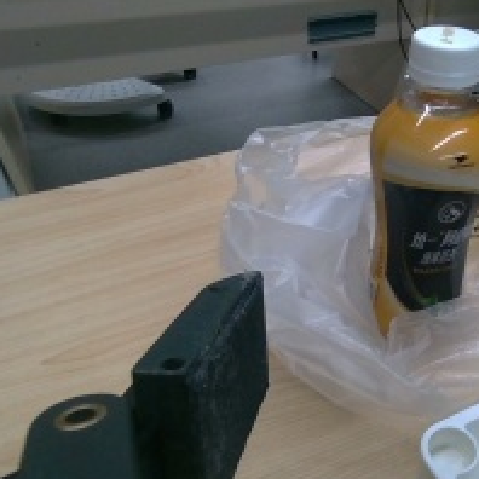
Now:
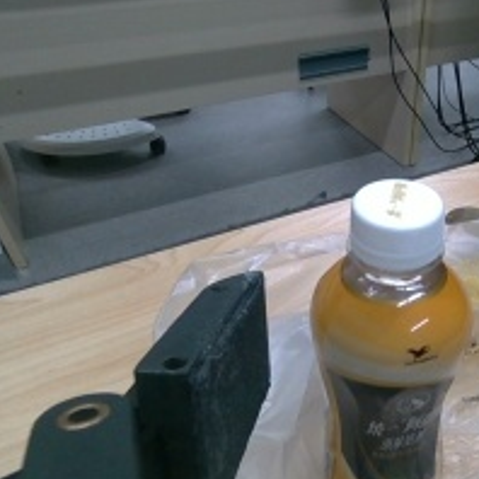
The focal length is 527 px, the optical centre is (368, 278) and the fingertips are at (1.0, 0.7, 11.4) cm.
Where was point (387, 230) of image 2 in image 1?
[441, 50]
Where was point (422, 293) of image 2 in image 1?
[462, 112]
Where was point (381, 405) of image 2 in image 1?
[425, 211]
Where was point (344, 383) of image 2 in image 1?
[397, 191]
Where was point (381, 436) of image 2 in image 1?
[422, 249]
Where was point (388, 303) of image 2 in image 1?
[437, 117]
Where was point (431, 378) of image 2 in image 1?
[469, 185]
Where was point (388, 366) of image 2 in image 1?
[435, 169]
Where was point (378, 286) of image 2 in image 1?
[429, 104]
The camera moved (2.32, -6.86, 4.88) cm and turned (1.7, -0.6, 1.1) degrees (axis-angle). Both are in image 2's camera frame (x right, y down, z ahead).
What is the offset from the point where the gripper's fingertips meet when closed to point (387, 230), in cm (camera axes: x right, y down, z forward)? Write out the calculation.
Match in image 1: (441, 50)
Lens distortion: small
Without the rotation = (441, 50) rotated by (-1.7, 0.6, -1.1) degrees = (442, 67)
Disparity in y = 67 − 230 = -163 px
Pixels from centre = 67 − 278 = -211 px
Depth = (focal length × move down − pixels from centre × move ahead) ÷ disparity = (527 × (-6.86) − (-211) × 4.88) ÷ (-163) = (-3615.22 − (-1029.68)) ÷ (-163) = -2585.54 ÷ (-163) = 15.9 cm
Right of the camera = (x − centre x) × depth ÷ focal length = (387 − 368) × 15.9 ÷ 527 = 0.6 cm
Down from the camera = (y − centre y) × depth ÷ focal length = (230 − 278) × 15.9 ÷ 527 = -1.4 cm
From the fingertips = (right, down, depth) − fingertips = (0.6, -1.4, 15.9) − (1.0, 0.7, 11.4) = (-0.4, -2.1, 4.5) cm
Would closing now pinch that exact spot? no
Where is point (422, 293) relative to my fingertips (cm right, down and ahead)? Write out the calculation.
Match in image 1: (462, 112)
Lens distortion: small
Without the rotation = (462, 112) rotated by (-1.7, 0.6, -1.1) degrees = (464, 127)
Disparity in y = 127 − 293 = -166 px
Pixels from centre = 127 − 278 = -151 px
Depth = (focal length × move down − pixels from centre × move ahead) ÷ disparity = (527 × (-6.86) − (-151) × 4.88) ÷ (-166) = (-3615.22 − (-736.88)) ÷ (-166) = -2878.34 ÷ (-166) = 17.3 cm
Right of the camera = (x − centre x) × depth ÷ focal length = (422 − 368) × 17.3 ÷ 527 = 1.8 cm
Down from the camera = (y − centre y) × depth ÷ focal length = (293 − 278) × 17.3 ÷ 527 = 0.5 cm
From the fingertips = (right, down, depth) − fingertips = (1.8, 0.5, 17.3) − (1.0, 0.7, 11.4) = (0.8, -0.2, 5.9) cm
Would closing now pinch that exact spot? no
